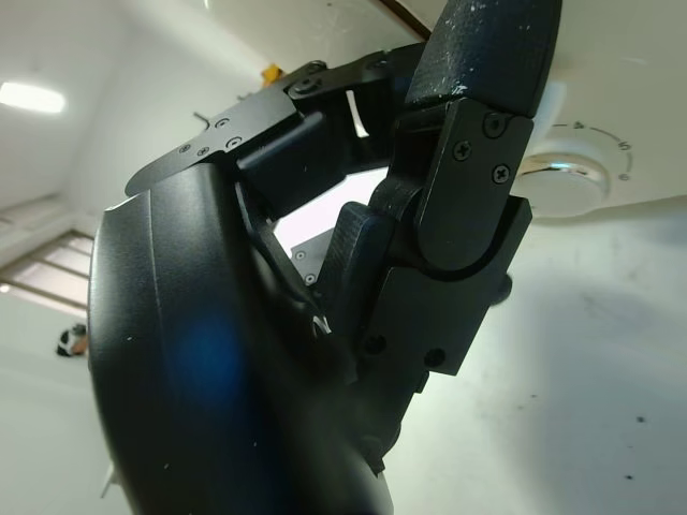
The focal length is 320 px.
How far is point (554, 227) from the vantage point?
11.9cm

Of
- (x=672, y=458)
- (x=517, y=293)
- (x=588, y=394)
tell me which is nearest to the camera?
(x=672, y=458)

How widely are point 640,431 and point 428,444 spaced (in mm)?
74

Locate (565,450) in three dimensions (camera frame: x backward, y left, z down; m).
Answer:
(-0.093, -0.068, 0.060)

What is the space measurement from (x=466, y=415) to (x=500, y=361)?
1.01 inches

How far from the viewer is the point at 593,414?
0.091m

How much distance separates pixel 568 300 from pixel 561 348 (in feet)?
0.052

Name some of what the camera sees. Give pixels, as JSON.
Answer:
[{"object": "round dial", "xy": [574, 173]}]

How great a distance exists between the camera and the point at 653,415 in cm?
8.0

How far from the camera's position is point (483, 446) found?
0.114 metres

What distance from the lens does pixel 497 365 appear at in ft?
0.393

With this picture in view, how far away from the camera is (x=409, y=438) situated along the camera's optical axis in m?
0.142

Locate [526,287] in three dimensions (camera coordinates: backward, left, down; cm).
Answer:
(-12.1, -7.3, 1.4)

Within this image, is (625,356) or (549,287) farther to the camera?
(549,287)

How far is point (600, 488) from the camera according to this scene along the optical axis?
8.3 centimetres

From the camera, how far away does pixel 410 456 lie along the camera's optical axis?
0.138m

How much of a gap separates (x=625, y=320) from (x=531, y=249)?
1.52 inches

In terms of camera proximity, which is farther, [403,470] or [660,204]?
[403,470]
